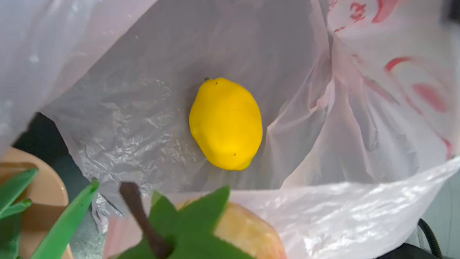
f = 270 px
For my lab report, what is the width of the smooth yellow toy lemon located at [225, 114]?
7.3 cm
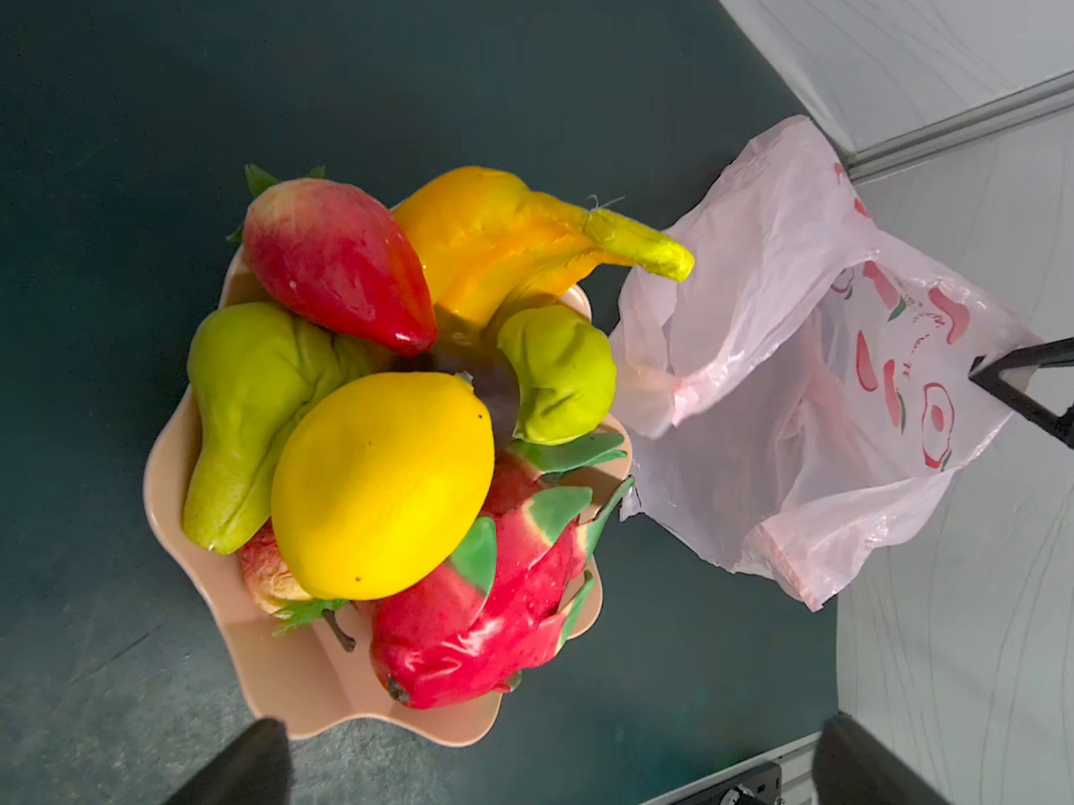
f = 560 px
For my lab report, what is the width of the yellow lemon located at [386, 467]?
7.1 cm
